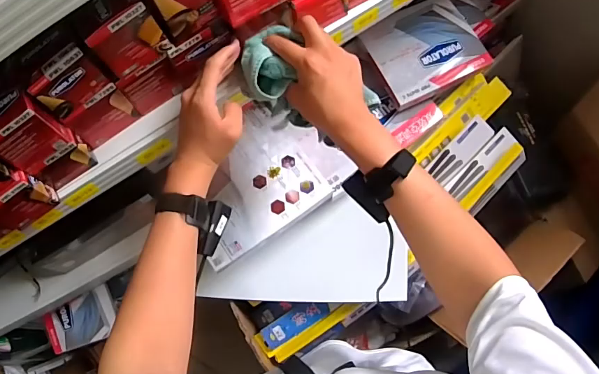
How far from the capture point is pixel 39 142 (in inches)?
16.10

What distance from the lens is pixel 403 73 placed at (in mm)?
817

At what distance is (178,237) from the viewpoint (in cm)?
44.8

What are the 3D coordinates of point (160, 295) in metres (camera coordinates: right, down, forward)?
(-0.136, 0.113, 0.412)

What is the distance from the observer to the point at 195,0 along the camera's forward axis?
1.489 feet

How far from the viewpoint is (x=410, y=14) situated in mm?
864

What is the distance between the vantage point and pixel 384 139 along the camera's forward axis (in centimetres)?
47.5

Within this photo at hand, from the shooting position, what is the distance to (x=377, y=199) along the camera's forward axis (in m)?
0.48

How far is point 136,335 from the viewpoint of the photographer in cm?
37.7

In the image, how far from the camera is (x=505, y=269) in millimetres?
395
